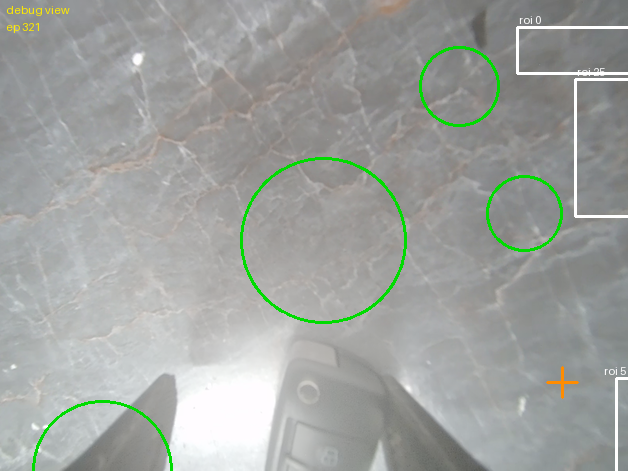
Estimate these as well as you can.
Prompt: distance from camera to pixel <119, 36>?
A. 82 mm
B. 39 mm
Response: A

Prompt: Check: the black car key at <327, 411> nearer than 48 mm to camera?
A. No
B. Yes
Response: A

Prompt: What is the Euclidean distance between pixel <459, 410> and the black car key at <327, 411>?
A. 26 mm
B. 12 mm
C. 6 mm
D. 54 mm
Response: D

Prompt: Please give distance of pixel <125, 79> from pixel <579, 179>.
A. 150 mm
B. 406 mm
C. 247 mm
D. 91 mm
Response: A

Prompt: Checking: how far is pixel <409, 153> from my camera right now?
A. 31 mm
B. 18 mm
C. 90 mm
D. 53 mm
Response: C

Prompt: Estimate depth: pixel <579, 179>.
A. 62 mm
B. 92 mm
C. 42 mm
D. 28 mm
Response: B

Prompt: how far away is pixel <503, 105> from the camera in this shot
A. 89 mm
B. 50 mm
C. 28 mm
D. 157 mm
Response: A

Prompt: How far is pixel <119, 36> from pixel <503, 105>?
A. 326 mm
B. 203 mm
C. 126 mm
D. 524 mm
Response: C

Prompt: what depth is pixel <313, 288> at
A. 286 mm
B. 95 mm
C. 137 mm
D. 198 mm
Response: B

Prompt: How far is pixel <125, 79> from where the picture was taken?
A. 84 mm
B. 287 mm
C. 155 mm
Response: A

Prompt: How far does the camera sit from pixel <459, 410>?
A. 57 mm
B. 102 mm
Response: B

